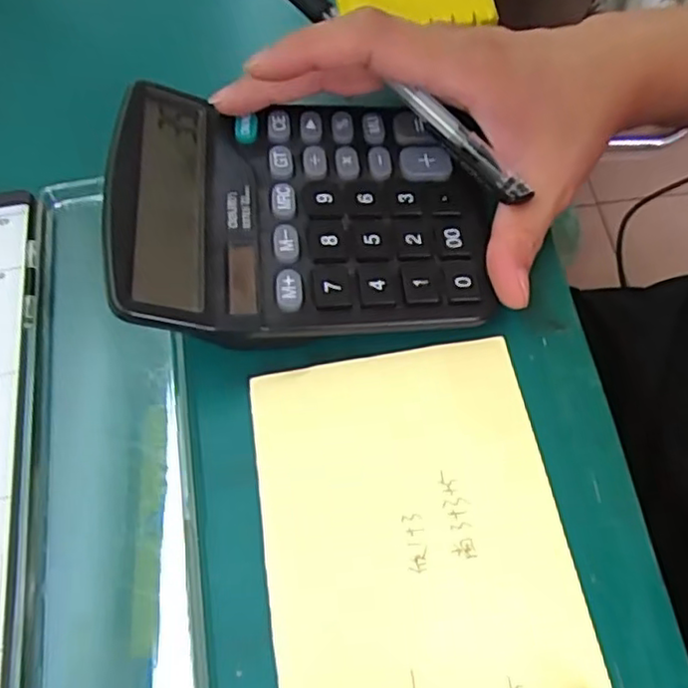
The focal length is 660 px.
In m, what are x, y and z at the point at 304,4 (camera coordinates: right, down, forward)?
(-0.015, -0.135, 0.265)

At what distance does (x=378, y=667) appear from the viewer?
20.9 cm

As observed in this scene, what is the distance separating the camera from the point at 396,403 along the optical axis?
0.253 m

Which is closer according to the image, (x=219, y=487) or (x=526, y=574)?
(x=526, y=574)

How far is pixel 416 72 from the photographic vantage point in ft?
0.823

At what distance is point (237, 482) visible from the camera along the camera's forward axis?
24.7 centimetres

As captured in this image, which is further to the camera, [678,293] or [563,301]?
[678,293]

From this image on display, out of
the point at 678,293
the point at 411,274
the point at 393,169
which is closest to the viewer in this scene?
the point at 411,274

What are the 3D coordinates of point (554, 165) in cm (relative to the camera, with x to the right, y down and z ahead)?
(8.7, -7.4, 26.8)

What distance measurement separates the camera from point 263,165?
0.922 feet

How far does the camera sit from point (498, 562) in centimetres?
22.1

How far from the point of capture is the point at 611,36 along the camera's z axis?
28.2cm

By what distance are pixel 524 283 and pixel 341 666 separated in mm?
149

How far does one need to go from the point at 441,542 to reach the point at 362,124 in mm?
182

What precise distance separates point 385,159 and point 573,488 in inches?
6.13

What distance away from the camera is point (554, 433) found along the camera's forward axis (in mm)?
243

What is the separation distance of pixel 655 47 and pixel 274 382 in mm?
223

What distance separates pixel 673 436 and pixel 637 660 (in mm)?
232

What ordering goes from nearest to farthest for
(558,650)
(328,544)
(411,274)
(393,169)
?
(558,650) → (328,544) → (411,274) → (393,169)

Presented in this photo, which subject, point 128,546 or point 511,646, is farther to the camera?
point 128,546

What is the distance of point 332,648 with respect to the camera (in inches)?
8.36

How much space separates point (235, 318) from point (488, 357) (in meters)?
0.099

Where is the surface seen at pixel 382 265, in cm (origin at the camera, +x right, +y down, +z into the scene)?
(1.6, -3.1, 26.1)
